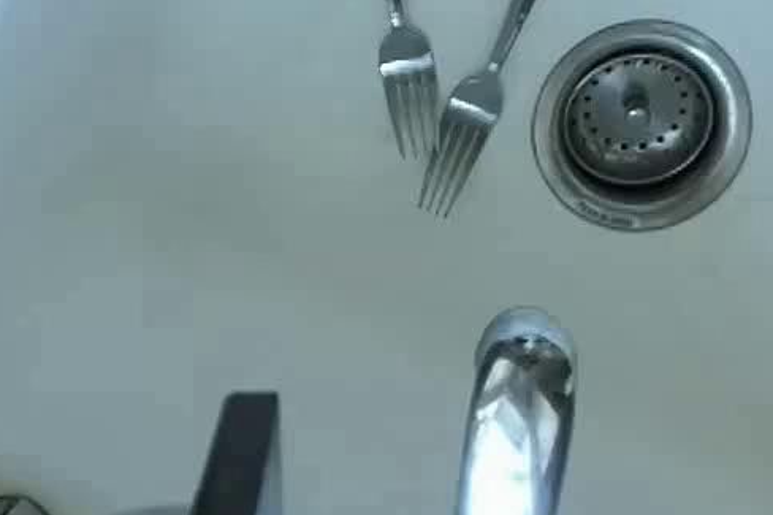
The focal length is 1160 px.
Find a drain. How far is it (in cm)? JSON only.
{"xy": [642, 118], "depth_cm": 61.9}
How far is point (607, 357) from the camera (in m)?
0.665
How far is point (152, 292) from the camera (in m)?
0.658
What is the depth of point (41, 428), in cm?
50.6
